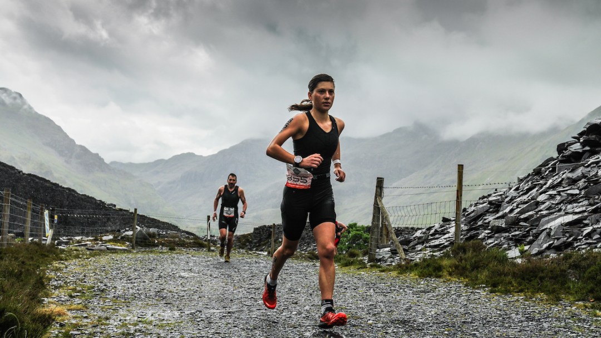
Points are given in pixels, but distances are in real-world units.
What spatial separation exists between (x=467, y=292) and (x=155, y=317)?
16.7 ft

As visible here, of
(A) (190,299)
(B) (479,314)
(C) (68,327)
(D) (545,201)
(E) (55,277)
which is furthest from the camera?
(D) (545,201)

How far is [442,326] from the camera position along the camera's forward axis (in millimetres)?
4957

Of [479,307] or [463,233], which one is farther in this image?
[463,233]

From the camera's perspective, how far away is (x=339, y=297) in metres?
7.21

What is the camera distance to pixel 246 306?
20.3 ft

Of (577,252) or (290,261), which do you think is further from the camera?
(290,261)

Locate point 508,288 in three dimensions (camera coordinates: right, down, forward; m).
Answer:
(3.47, 1.99, 7.61)

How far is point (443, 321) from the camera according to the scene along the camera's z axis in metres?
5.23

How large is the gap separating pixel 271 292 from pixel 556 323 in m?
3.27

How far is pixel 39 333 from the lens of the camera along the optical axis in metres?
3.84

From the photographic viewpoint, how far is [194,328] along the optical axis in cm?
476

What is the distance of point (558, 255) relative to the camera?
910cm

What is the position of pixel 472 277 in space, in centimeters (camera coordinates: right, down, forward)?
(333, 211, 887)

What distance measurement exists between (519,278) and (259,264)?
334 inches

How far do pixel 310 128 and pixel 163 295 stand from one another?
3.90 meters

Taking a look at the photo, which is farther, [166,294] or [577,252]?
[577,252]

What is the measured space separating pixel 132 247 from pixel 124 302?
51.9 feet

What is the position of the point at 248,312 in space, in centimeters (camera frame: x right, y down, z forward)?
(-65, 179, 570)

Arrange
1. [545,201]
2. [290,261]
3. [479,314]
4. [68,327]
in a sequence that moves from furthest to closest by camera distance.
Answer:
[290,261] → [545,201] → [479,314] → [68,327]

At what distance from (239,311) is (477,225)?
35.0 ft

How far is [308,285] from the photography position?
8836 mm

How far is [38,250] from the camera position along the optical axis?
1204 centimetres
